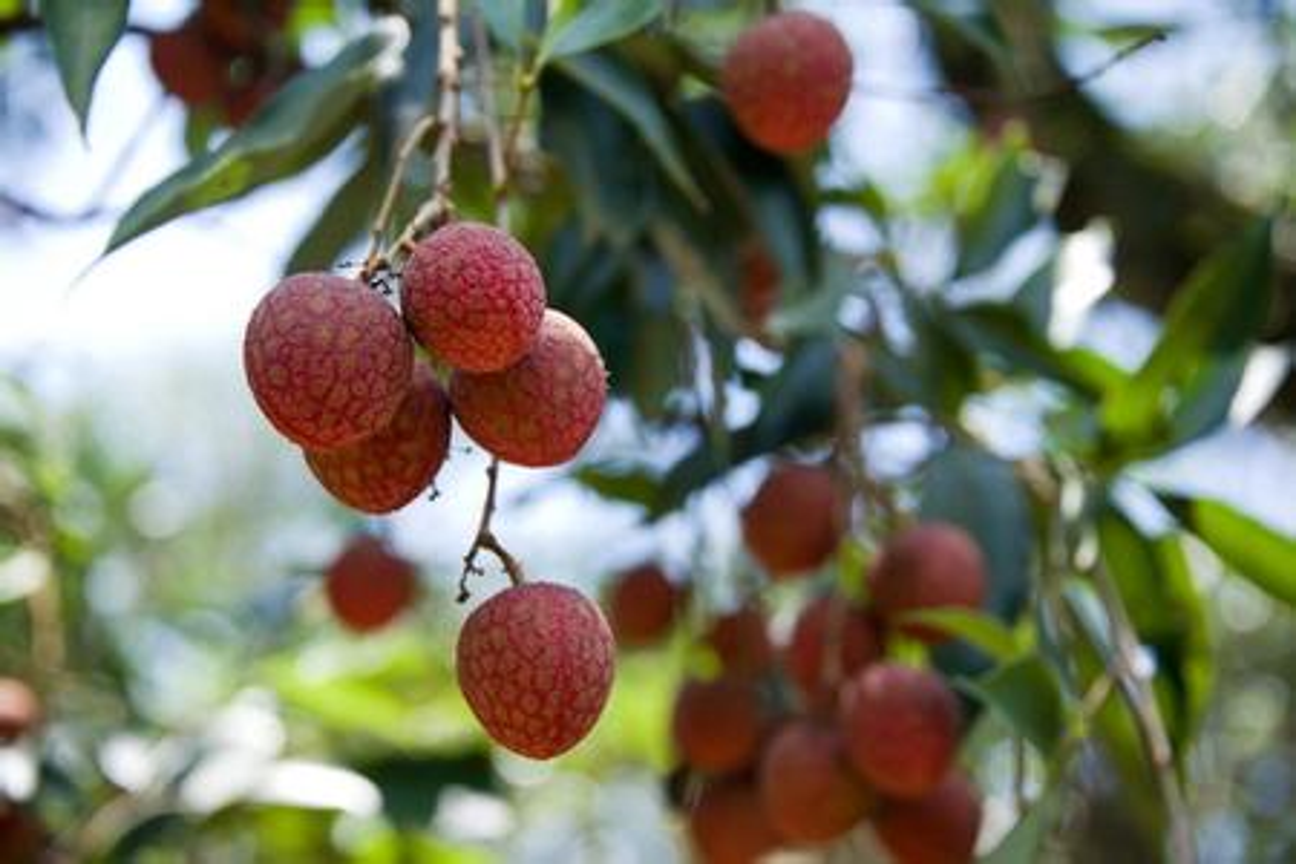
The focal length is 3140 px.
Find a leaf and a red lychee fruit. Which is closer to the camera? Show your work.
Leaf: pixel (272, 136), depth: about 68.4 cm
Red lychee fruit: pixel (326, 361), depth: about 55.4 cm
Depths: 55.4 < 68.4
Closer: red lychee fruit
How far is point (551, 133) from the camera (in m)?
0.787
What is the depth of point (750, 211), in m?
0.832
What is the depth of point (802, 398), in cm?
91.9
